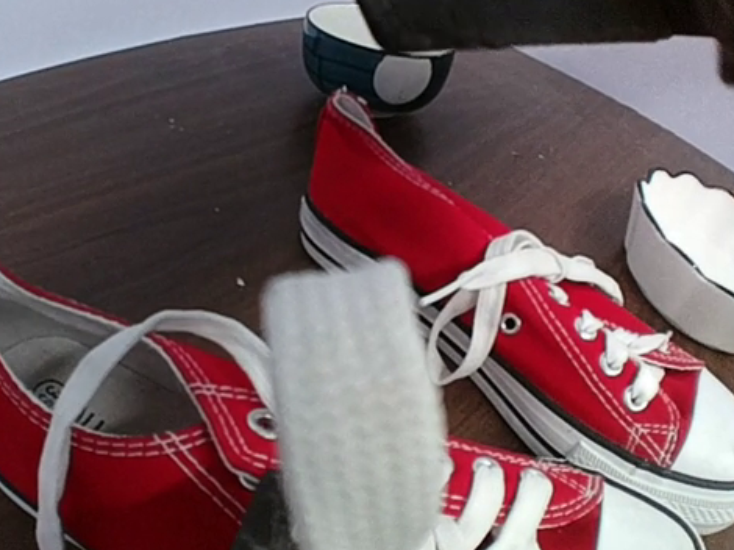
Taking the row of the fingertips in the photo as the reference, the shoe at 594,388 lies above it.
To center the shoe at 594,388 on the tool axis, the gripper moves 10.1 cm to the right and 2.9 cm down.
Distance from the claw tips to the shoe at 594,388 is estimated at 11.8 cm.
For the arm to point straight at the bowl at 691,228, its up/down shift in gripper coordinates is 3.8 cm down.
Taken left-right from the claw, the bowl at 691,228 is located 26.9 cm to the right.
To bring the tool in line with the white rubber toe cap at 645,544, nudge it right.
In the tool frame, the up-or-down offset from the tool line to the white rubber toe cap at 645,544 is 4.1 cm down.
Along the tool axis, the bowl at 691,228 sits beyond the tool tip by 20.2 cm.
